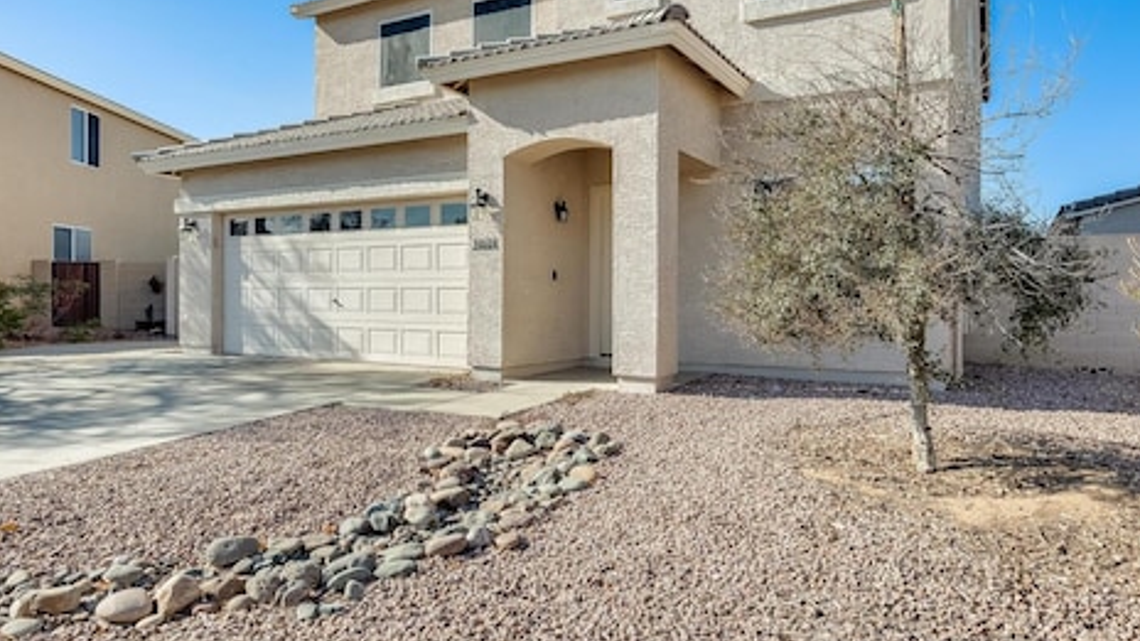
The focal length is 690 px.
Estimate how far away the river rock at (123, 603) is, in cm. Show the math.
Endpoints: (95, 607), (154, 607)
Physical size ≈ 30.9 cm
Size in the image = 154 - 95 = 59 px
Depth = focal length * physical size / size in the image = 690 * 30.9 / 59 = 361.4 cm
